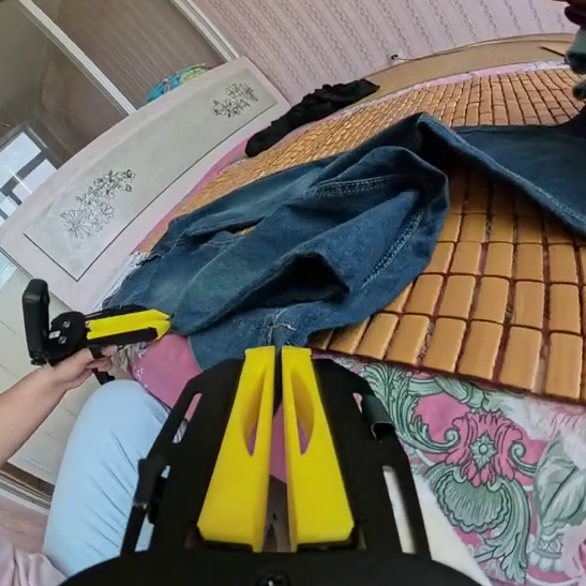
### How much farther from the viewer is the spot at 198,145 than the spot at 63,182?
around 0.461m

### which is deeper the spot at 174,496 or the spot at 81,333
the spot at 81,333

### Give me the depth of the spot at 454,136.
around 0.245m

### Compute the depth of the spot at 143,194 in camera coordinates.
around 1.365m

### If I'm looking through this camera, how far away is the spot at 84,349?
around 0.388m

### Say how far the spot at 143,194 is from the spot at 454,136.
around 1.467m

